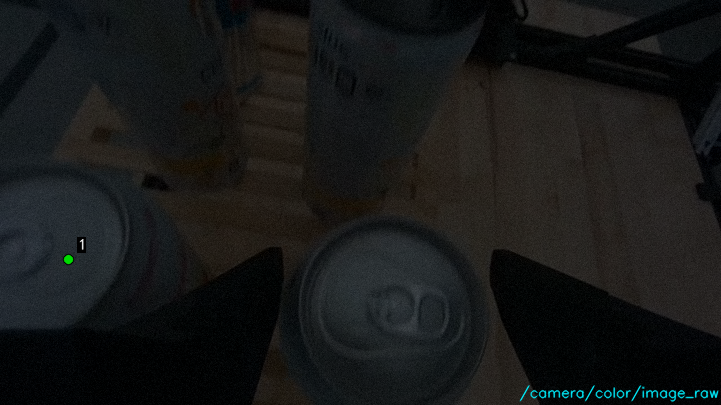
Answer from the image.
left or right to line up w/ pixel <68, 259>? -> left
